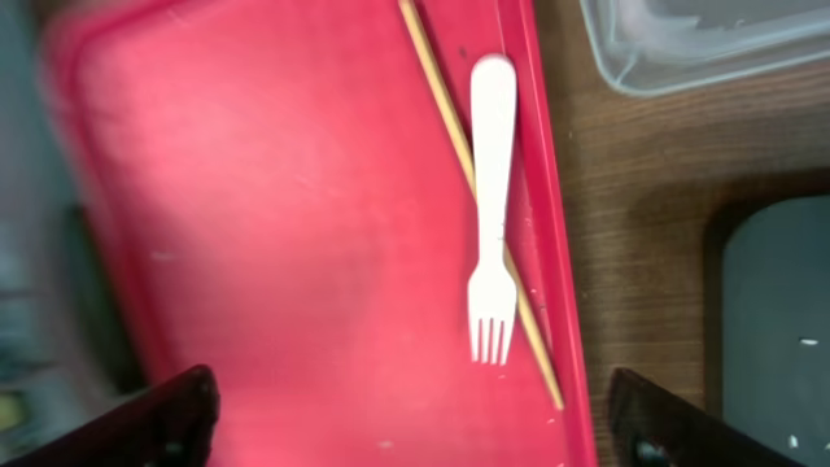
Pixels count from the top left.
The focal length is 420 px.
if the hand moves 20 cm straight ahead, does it still fall short of the fork
Yes or no?
No.
Should you shift left or right to be lined up with the fork?
right
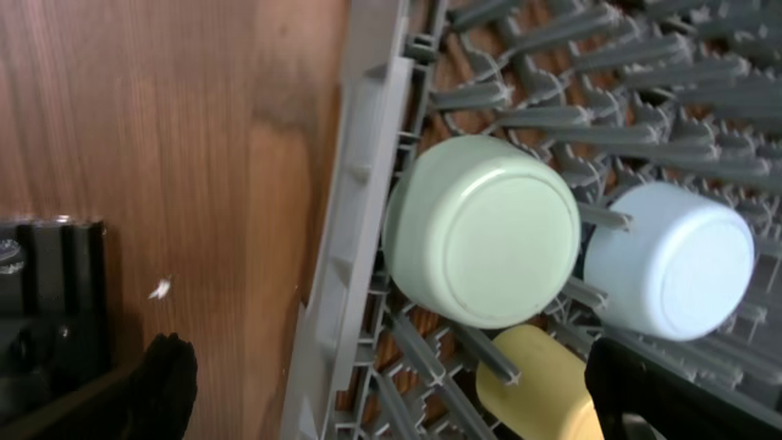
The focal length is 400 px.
if the hand moves 20 cm straight ahead, does it still fall short of the green bowl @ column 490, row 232
Yes or no?
No.
Should you shift left or right to be lined up with the green bowl?
right
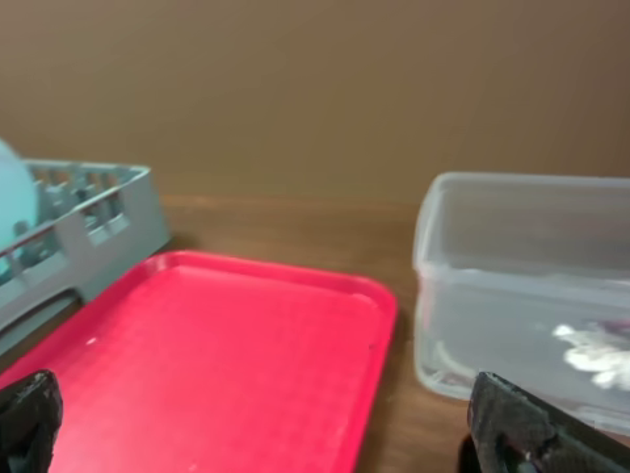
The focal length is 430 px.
if the hand moves 30 cm straight ahead, does it still fall short of the red plastic serving tray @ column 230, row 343
Yes or no?
No.
Should you shift left or right to be lined up with the red plastic serving tray?
left
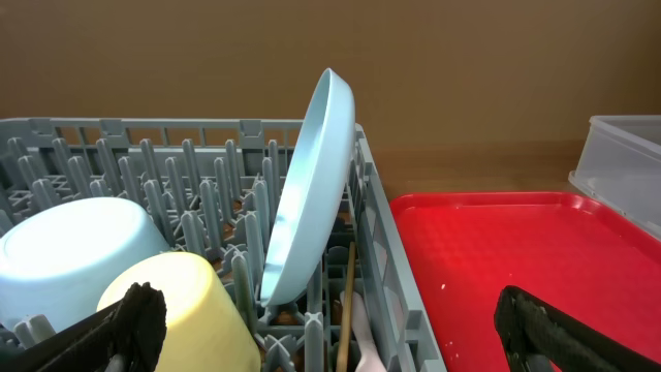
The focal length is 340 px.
if the hand moves 30 cm straight ahead, does it still fall short of the white fork
Yes or no?
No.
Should you shift left or right to be lined up with the cup?
left
